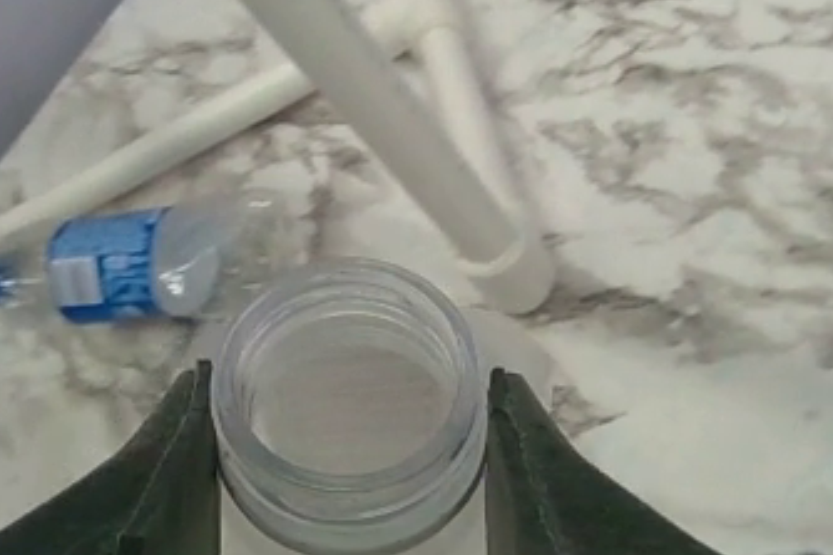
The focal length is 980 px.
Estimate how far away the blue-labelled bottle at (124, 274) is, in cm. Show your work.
Real size ≈ 5.5 cm
Edge pixels: (116, 215), (130, 319)
Size in pixels = √((130 − 116)² + (319 − 215)²) = 105 px
Depth = focal length × real size ÷ size in pixels = 980 × 5.5 ÷ 105 = 51.3 cm
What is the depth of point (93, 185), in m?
0.604
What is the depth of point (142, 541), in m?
0.085
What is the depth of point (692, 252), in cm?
42.1
